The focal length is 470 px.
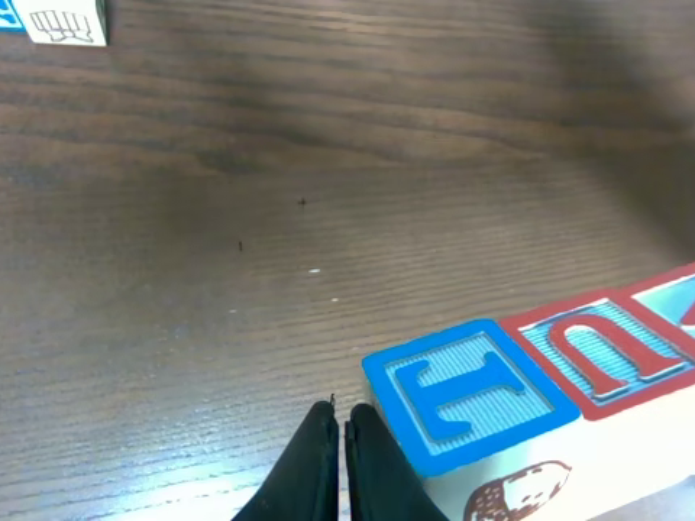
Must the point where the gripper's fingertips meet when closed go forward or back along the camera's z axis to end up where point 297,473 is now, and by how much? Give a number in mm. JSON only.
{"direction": "back", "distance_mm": 30}

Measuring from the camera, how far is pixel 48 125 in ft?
0.685

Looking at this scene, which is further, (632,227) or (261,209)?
(632,227)

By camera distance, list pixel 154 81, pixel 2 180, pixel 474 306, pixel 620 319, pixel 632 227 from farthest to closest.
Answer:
pixel 632 227
pixel 474 306
pixel 154 81
pixel 2 180
pixel 620 319

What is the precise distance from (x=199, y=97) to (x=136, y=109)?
3.0 cm

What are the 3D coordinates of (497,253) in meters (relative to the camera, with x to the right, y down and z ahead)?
(0.087, -0.004, 0.273)

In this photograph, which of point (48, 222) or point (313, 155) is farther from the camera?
point (313, 155)

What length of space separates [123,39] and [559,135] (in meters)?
0.256

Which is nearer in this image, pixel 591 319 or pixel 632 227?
pixel 591 319

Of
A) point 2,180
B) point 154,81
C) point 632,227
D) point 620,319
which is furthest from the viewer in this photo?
point 632,227

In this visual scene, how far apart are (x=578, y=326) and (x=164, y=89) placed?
21.2 centimetres

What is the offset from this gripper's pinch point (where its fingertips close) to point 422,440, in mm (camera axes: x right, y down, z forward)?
(14, -4, -17)

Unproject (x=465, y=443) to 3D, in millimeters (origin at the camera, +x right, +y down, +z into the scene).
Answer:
(19, 30, 77)

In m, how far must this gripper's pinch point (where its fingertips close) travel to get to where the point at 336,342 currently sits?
0.141

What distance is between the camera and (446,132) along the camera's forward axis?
27.4cm

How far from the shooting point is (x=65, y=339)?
0.199 metres

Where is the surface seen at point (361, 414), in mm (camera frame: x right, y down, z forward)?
(3, 28, 86)

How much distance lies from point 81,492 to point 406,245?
0.615ft

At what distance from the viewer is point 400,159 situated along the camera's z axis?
26.1 centimetres

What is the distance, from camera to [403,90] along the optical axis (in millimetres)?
268

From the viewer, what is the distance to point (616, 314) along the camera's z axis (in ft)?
0.327

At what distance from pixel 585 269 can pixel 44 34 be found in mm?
313

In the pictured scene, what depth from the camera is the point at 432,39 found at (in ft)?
0.916

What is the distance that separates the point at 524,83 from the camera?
29.7 centimetres

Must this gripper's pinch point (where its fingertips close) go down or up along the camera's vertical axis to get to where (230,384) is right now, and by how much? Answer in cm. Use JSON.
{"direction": "down", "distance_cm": 2.4}

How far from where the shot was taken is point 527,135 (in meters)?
0.292
